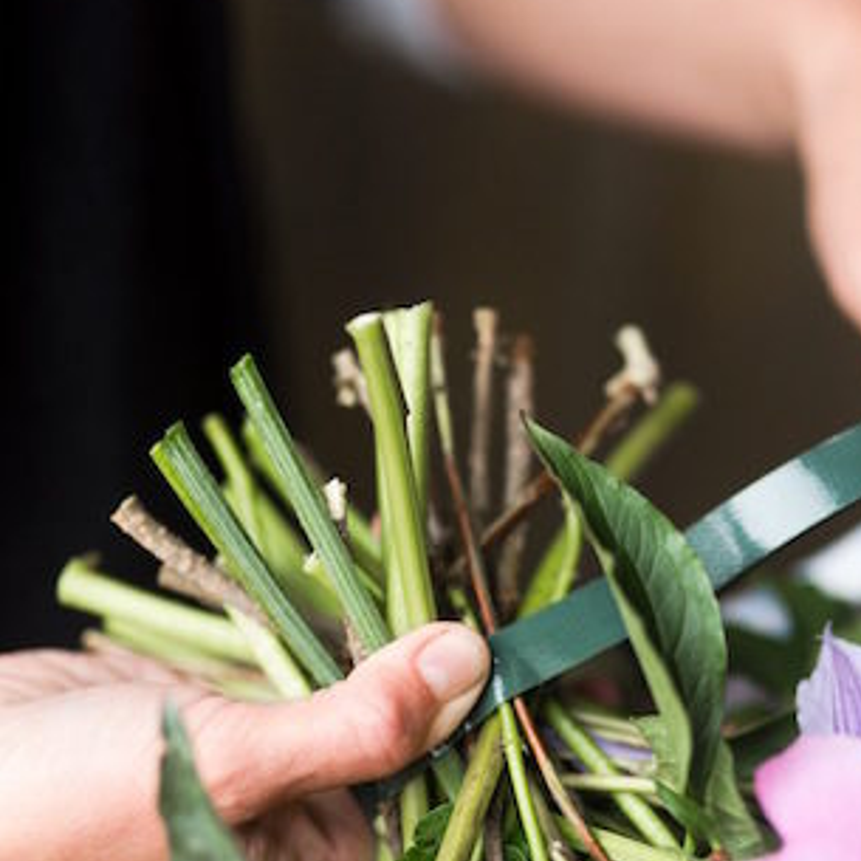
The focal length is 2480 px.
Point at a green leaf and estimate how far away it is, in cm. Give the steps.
Location: (653, 599)
Edges: (534, 424), (707, 800)
Size in the image = √((707 - 534)² + (800 - 424)²) = 414 px
Physical size ≈ 9.1 cm
Depth = focal length × physical size / size in the image = 2480 × 9.1 / 414 = 54.5 cm
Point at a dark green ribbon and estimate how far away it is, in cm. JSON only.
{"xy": [738, 537], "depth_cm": 59.7}
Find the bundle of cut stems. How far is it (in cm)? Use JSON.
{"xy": [399, 574], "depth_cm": 63.6}
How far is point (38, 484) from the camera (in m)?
0.870
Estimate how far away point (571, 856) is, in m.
0.586
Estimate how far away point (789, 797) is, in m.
0.508
